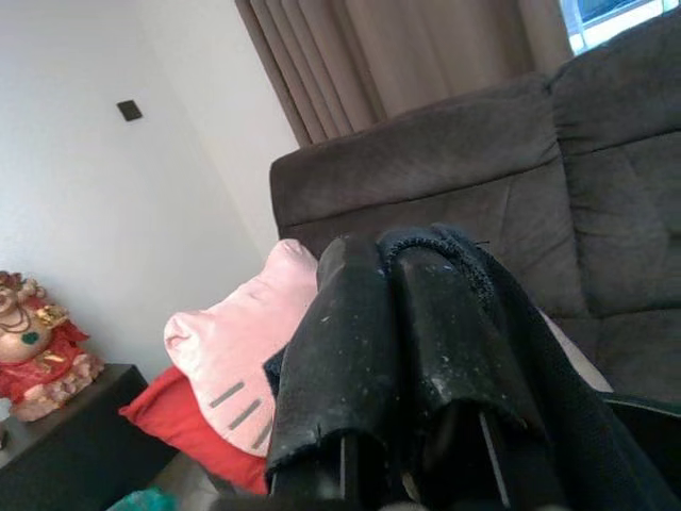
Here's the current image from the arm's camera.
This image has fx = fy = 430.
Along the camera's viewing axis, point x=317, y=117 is 154.2 cm out.
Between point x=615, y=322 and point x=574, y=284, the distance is 10.0 cm.
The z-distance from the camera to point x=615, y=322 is 82.0 cm.
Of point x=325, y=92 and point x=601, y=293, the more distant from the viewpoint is point x=325, y=92.
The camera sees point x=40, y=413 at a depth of 129.2 cm.
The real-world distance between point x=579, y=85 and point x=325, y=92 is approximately 79.9 cm.
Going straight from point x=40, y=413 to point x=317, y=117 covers 129.1 cm.
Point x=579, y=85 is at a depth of 85.1 cm.
